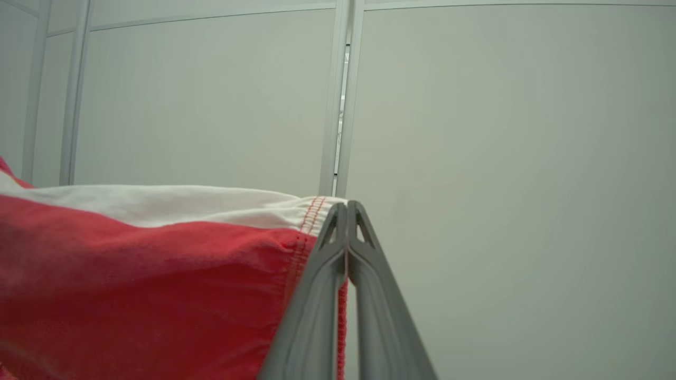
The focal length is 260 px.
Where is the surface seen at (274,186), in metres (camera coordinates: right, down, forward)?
(-0.181, -0.010, 0.756)

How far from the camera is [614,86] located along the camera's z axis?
589 mm

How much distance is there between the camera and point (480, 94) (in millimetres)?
659

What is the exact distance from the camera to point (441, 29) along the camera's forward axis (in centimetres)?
68.6

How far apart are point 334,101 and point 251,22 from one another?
1.234 feet

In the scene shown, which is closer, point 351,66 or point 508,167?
point 508,167

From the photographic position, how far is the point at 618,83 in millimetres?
588

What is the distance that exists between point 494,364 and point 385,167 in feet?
1.862

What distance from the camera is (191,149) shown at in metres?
0.829

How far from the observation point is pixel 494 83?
65.2 cm

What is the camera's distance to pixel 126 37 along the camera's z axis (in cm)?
90.3

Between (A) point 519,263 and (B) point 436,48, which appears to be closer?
(A) point 519,263

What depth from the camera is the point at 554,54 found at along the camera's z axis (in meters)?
0.622

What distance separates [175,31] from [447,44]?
2.852ft

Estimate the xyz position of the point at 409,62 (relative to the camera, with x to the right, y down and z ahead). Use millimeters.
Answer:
(198, -347, 702)

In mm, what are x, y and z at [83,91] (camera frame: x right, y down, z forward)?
(-958, -372, 942)

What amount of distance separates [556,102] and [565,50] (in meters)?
0.132

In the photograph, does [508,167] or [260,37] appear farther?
[260,37]

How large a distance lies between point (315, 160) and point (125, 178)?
2.224 feet

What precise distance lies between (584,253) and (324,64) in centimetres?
82.2

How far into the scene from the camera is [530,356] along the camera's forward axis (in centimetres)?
61.5
